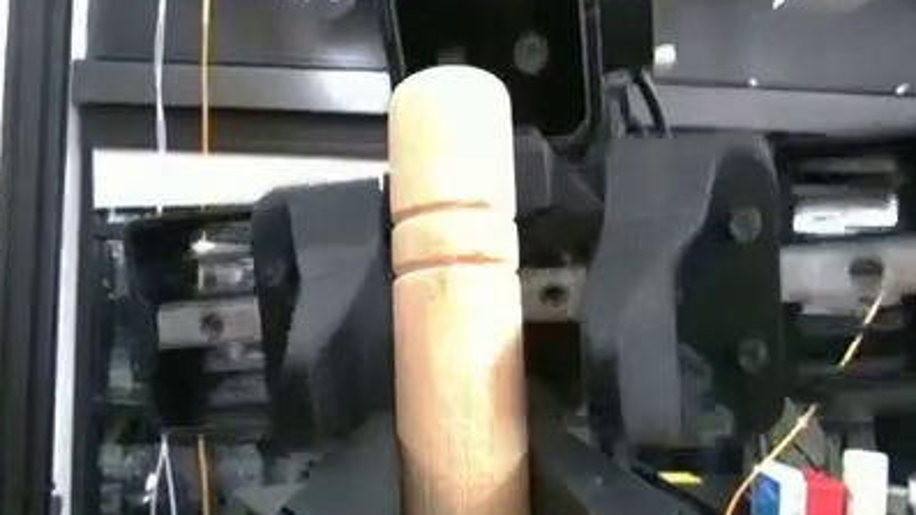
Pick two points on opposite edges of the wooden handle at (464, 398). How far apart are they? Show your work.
Actual span: about 1.6 cm
Opposite edges: (398, 401), (523, 396)
Span in pixels = sqrt((523 - 398)^2 + (401 - 396)^2) = 125 px
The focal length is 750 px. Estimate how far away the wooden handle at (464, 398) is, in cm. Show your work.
Distance = focal length * actual span / span in pixels = 750 * 1.6 / 125 = 9.6 cm
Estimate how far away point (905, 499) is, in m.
2.297
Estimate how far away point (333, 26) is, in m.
3.515
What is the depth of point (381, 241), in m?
0.151
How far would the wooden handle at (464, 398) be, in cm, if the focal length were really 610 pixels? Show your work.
Distance = focal length * actual span / span in pixels = 610 * 1.6 / 125 = 7.8 cm
